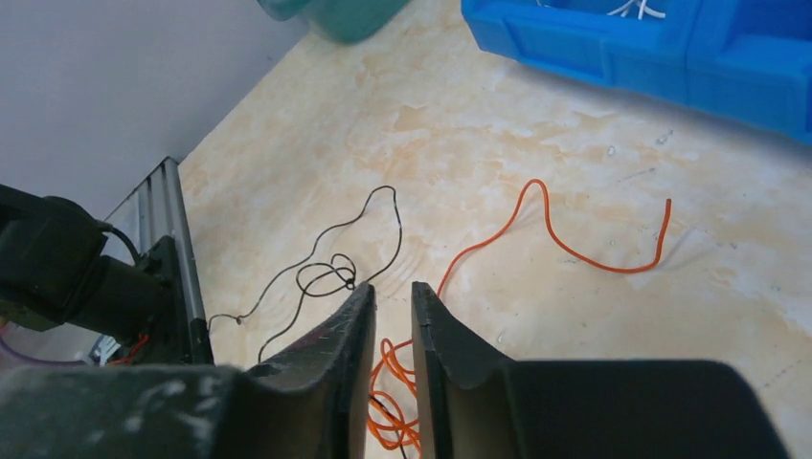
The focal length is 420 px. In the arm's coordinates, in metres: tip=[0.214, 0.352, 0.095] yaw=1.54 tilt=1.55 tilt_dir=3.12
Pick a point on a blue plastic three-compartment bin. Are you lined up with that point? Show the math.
Blue plastic three-compartment bin: at (717, 57)
Spot straight below the gripper: (483, 363)
Error right in the image ~ 0.132 m
Error up in the image ~ 0.073 m
Image right, in the arm's axes = (cos(yaw), sin(yaw)) = (cos(1.54), sin(1.54)) = (0.031, 1.000)
Image up, in the arm's axes = (-sin(yaw), cos(yaw)) = (-1.000, 0.031)
Move = error right * image right + error up * image up = 0.132 * (0.031, 1.000) + 0.073 * (-1.000, 0.031) = (-0.069, 0.134) m
Target = tip + move = (0.214, 0.352) + (-0.069, 0.134) = (0.145, 0.486) m
Length of the move = sqrt((-0.069)**2 + 0.134**2) = 0.151 m
Lined up (within 0.02 m)? 0.151 >= 0.02, so no
